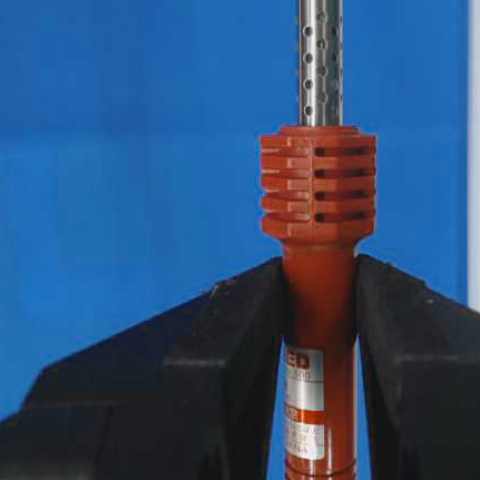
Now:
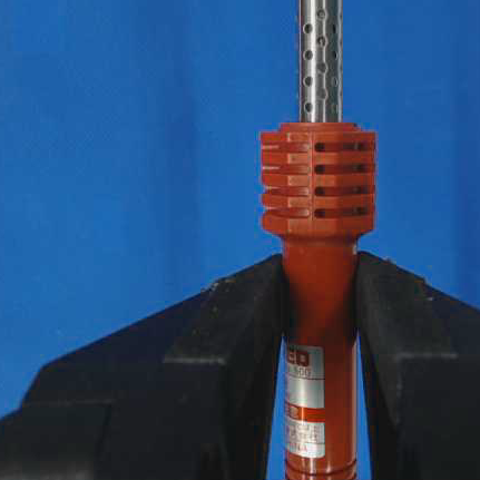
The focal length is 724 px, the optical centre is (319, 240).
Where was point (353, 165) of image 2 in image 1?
moved
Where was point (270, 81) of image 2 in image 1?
out of view
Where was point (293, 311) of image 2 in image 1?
moved
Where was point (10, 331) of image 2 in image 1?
out of view
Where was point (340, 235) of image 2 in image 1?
moved
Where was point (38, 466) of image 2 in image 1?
on the gripper
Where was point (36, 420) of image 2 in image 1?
on the gripper
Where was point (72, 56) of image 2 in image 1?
out of view
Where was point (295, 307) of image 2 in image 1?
moved
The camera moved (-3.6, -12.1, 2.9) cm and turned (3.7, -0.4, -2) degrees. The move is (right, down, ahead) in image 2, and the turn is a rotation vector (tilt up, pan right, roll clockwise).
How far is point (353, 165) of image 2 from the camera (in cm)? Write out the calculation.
Same point in image 1: it moved, so can't triangulate
Estimated depth ≈ 14.9 cm
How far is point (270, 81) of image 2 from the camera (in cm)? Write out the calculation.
Same point in image 1: out of view, so can't triangulate
Estimated depth ≈ 23.3 cm
